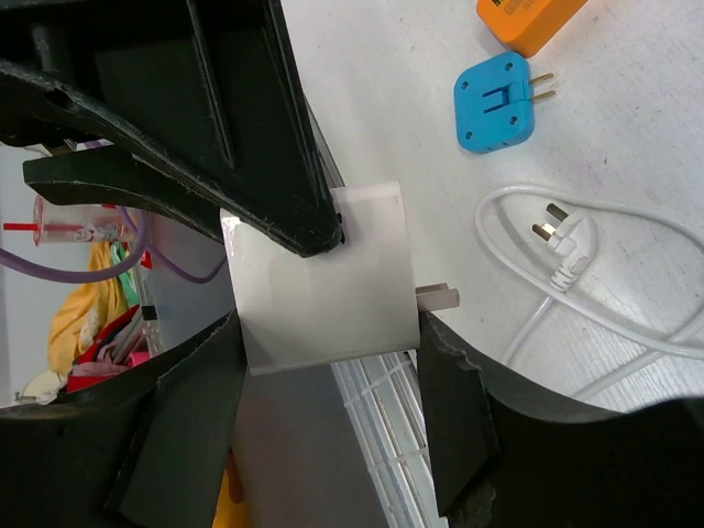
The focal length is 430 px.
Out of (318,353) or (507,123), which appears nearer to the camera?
(318,353)

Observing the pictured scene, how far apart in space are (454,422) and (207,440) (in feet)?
0.184

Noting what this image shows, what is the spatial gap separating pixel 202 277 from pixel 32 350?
137.3 cm

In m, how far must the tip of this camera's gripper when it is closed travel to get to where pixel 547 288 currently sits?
0.201

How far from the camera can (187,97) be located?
0.125 metres

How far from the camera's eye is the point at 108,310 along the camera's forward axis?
1221 mm

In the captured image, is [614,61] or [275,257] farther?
[614,61]

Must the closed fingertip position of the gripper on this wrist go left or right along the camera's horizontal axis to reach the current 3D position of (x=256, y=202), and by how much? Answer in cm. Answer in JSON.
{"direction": "left", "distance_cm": 2.1}

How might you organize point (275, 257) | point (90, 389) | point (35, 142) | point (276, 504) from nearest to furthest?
1. point (90, 389)
2. point (275, 257)
3. point (35, 142)
4. point (276, 504)

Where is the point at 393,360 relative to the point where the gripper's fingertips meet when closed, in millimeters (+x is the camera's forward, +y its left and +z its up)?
(257, -45, -68)

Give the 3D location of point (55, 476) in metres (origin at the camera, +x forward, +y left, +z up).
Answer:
(0.053, 0.037, -0.026)

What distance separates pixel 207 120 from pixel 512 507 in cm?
11.9

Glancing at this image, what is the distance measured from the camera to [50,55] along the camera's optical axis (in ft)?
0.369

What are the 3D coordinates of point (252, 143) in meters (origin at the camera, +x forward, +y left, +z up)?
(0.125, 0.029, 0.037)

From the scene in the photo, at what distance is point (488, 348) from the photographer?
333mm

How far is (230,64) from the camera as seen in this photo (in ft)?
0.421

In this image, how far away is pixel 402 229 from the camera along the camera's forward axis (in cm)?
12.6

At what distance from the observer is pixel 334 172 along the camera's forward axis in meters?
0.463

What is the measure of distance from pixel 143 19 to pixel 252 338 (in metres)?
0.097

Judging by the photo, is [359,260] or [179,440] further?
[359,260]

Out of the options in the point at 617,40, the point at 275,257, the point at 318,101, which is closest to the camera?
the point at 275,257

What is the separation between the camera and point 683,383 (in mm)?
246

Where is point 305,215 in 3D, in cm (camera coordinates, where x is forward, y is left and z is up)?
(12.3, 1.3, 1.6)

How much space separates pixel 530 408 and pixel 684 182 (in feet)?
0.834

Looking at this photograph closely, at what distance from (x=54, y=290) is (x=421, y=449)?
1.824 meters

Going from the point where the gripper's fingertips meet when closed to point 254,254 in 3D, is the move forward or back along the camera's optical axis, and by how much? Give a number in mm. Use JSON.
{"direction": "back", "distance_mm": 22}

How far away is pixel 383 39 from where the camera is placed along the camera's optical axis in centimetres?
41.6
